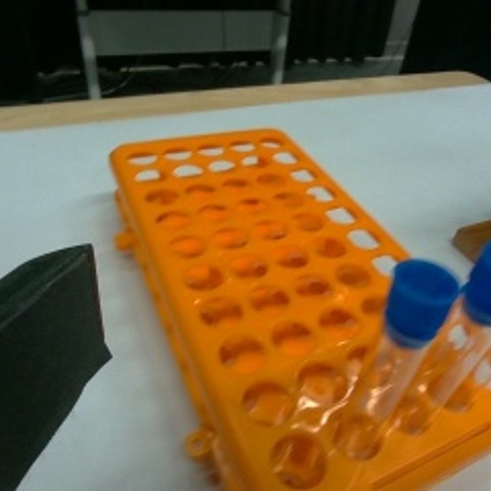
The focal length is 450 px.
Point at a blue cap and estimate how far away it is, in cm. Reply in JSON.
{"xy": [424, 289], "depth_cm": 10.8}
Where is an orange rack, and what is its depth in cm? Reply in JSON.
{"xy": [269, 258], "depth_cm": 21.6}
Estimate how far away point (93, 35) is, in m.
1.56
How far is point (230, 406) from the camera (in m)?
0.15
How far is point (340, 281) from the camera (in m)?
0.22
